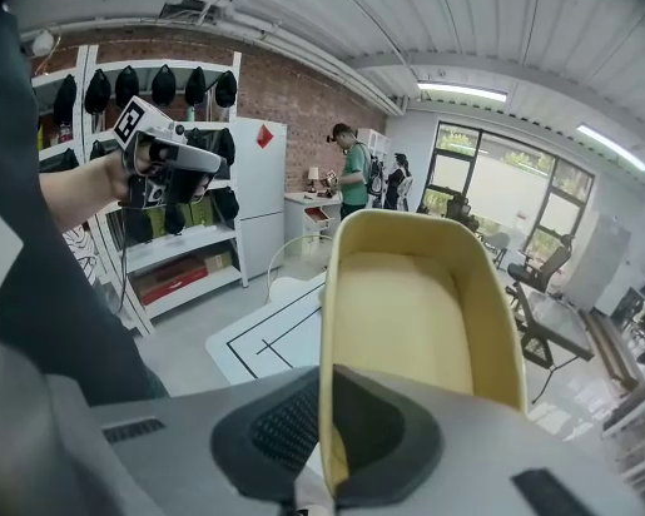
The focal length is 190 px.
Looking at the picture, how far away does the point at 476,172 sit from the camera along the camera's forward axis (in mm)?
3025

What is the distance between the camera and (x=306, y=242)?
8.167 feet

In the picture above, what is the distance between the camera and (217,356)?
38.5cm

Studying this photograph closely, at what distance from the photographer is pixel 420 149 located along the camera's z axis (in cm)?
352.6

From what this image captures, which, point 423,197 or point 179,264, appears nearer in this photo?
point 179,264

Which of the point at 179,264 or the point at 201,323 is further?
the point at 179,264

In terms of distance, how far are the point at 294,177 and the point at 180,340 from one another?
2342mm

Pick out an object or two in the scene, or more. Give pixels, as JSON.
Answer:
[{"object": "container", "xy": [422, 313]}]

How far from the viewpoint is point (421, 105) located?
3.04 m

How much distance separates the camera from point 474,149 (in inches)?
114.78

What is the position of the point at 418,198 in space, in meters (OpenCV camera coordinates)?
(2.166, -1.378, 3.913)

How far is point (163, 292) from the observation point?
132.0cm

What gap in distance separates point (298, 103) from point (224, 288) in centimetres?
241.1

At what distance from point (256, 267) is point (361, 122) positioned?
3.19 m

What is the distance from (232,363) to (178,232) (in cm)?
121.5

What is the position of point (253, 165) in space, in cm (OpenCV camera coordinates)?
(-57.6, -77.2, 146.8)

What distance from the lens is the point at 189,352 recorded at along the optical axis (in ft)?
3.70
